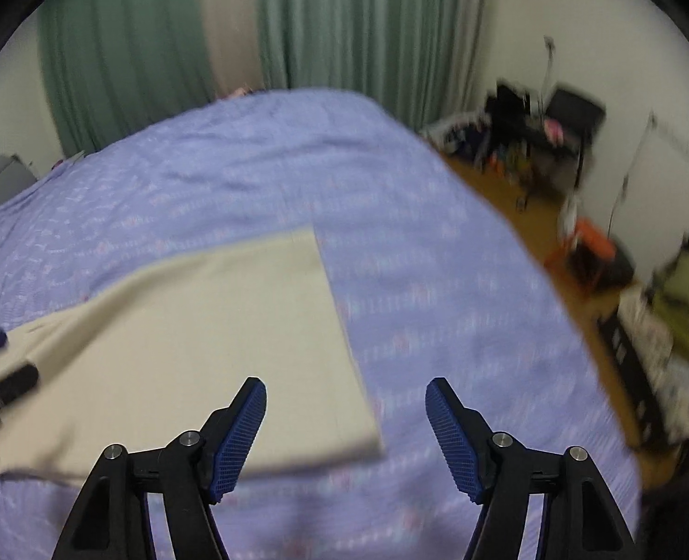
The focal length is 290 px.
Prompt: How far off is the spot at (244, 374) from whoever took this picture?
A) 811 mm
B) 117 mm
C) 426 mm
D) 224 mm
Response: D) 224 mm

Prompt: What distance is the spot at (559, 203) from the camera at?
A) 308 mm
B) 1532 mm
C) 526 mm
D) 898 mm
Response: B) 1532 mm

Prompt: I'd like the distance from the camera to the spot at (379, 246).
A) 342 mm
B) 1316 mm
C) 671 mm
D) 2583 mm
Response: A) 342 mm

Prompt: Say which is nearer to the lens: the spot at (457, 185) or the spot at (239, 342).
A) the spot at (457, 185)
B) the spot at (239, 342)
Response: B) the spot at (239, 342)

